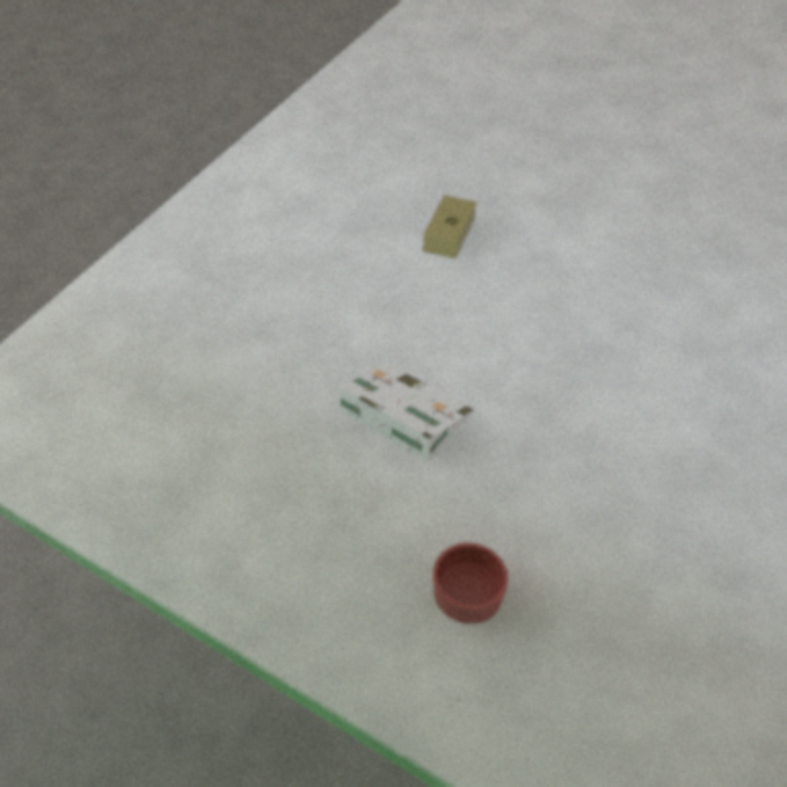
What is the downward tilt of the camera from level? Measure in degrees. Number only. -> 49
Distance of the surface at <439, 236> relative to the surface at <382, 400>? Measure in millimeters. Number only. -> 258
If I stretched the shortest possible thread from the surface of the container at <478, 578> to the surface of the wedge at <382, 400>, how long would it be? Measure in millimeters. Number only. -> 110
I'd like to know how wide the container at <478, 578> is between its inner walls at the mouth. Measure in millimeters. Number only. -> 56
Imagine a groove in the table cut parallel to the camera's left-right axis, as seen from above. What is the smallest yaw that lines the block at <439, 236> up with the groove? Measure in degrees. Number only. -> 70
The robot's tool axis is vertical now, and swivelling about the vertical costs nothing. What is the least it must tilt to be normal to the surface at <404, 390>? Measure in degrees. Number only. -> 24
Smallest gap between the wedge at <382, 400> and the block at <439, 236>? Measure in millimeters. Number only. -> 180
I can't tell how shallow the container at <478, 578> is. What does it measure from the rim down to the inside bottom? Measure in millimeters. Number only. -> 26
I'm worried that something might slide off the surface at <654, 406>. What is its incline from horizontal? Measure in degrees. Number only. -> 0
